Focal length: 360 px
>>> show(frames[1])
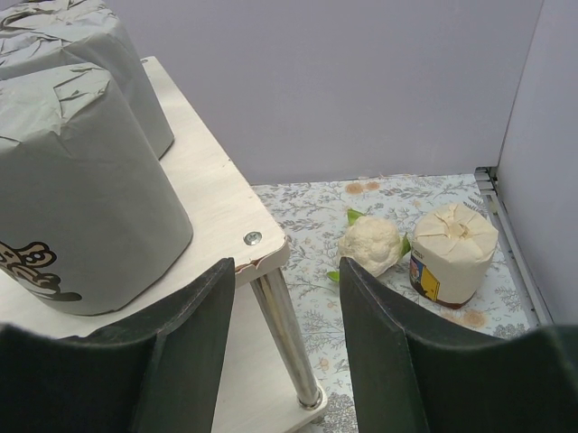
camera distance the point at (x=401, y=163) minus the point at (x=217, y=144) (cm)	45.5
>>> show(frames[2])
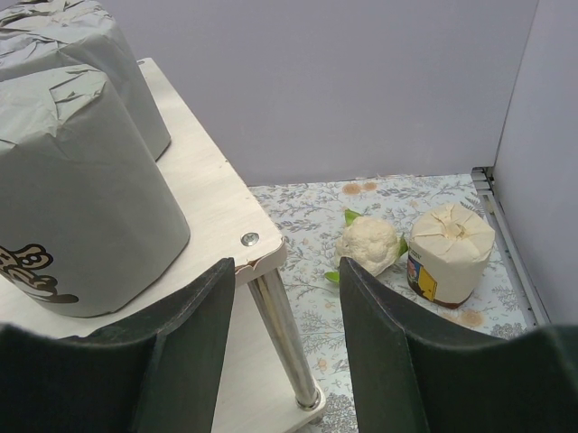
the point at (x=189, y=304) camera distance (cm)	9.3
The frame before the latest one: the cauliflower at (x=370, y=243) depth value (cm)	55.9
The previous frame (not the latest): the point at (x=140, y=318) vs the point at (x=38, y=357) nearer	point at (x=38, y=357)
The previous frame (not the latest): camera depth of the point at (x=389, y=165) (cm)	78.6
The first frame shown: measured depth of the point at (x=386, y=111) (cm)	70.3
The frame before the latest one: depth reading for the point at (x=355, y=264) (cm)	13.4
